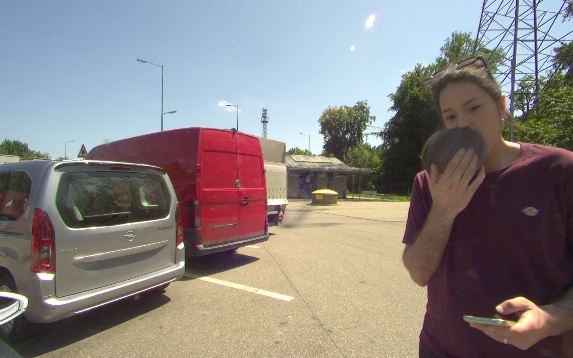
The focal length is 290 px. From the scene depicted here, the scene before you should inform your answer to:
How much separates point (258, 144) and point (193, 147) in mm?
1512

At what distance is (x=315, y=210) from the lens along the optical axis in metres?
18.2

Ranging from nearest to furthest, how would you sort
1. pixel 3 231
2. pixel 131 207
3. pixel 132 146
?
pixel 3 231 → pixel 131 207 → pixel 132 146

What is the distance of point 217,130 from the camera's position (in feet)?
17.3

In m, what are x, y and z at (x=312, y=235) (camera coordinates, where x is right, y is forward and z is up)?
(0.82, 9.20, -1.54)

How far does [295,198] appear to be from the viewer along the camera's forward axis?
90.0 ft

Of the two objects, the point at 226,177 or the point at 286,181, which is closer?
the point at 226,177

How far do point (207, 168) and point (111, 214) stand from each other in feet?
6.90

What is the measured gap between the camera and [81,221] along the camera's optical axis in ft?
9.56

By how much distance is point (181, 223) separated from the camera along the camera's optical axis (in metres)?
4.11

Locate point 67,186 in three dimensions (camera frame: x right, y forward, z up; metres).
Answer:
(-2.18, 2.91, -0.02)

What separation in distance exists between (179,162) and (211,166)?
23.7 inches

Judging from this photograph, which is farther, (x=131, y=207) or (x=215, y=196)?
(x=215, y=196)

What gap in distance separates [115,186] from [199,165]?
5.59 ft

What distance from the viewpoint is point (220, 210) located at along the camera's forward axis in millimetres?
5189

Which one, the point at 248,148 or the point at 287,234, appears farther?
the point at 287,234

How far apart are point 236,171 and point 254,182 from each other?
20.2 inches

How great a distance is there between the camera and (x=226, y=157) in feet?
17.6

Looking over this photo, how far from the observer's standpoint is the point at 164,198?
3.90m

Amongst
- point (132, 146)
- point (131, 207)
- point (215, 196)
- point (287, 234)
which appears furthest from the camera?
point (287, 234)

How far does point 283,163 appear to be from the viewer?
9533 mm

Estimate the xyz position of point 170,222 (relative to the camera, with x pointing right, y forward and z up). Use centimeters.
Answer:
(-153, 383, -47)

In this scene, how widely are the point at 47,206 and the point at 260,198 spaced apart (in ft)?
12.1
